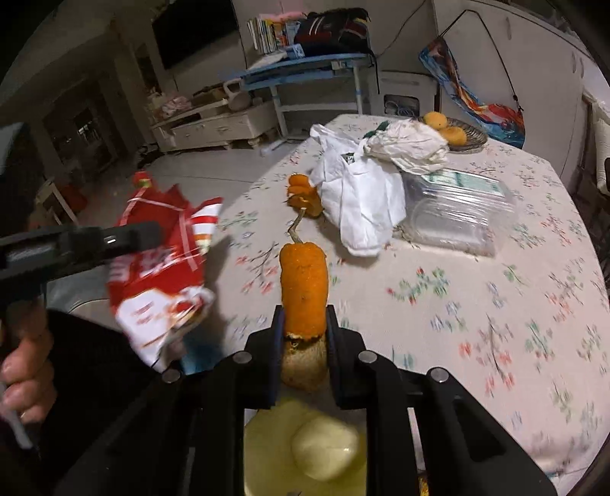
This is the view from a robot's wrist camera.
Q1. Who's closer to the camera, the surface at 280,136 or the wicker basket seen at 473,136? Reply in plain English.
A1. The wicker basket seen at 473,136, by the look of it.

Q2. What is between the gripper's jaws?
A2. An orange, elongated object

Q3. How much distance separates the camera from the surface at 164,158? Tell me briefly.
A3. Somewhere near 214.2 cm.

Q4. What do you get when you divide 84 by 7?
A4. 12

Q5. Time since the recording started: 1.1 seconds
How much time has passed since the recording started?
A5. 1.1 seconds have passed since the recording started.

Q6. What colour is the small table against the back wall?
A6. The small table is blue.

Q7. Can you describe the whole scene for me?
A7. A gripper reaches toward a table covered with a floral cloth, which holds a white plastic bag, a clear plastic container and some orange fruit. On the left, a hand is partly visible near a red and white packet. Behind the table is a room with a low cabinet, a small table piled with books and a bag, and white cupboards.

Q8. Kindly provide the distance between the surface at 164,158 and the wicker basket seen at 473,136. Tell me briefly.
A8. approx 279.3 cm

